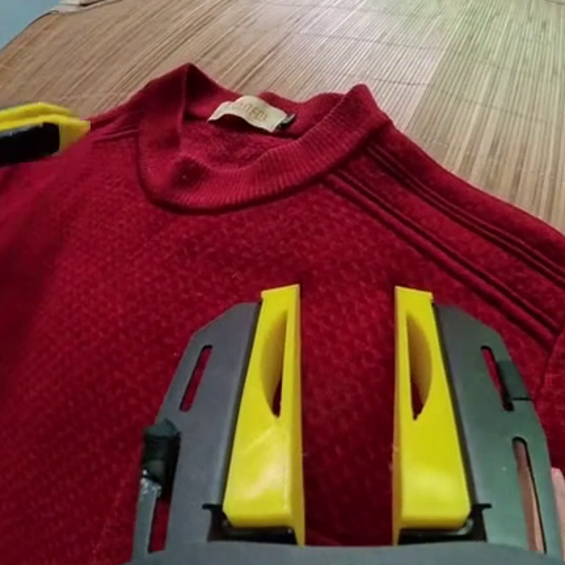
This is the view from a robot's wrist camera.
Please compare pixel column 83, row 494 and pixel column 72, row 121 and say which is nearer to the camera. Pixel column 83, row 494.
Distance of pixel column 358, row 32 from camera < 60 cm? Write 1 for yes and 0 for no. 1
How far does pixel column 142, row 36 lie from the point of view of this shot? 39.6 cm from the camera.
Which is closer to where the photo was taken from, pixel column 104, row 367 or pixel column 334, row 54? That would be pixel column 104, row 367.
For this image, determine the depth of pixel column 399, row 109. It's about 21.4 cm away.
